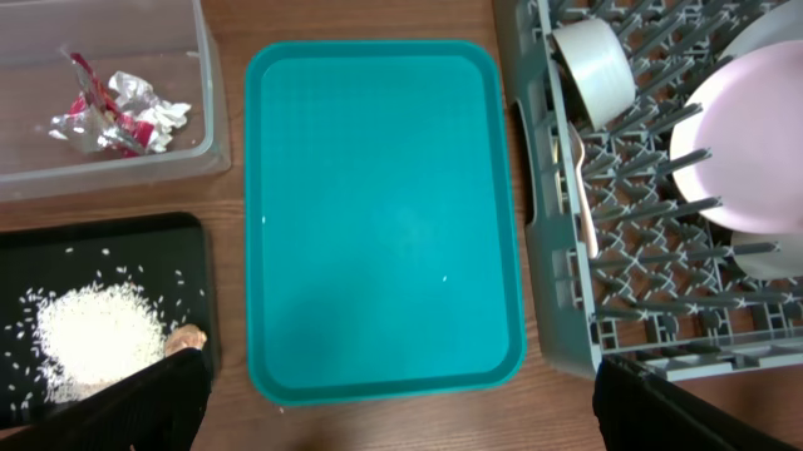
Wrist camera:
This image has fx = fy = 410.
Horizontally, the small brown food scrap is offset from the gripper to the left.
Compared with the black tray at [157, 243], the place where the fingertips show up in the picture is lower.
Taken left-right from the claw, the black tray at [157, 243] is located 27.0 cm to the left.
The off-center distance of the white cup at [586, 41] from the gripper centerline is 17.7 cm to the right.
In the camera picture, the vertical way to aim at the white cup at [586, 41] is up.
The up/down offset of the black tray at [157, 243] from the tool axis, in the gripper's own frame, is 14.1 cm down.
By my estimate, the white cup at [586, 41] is 39.0 cm from the camera.
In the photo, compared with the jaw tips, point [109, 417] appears lower.
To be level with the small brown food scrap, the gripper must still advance 25.4 cm.
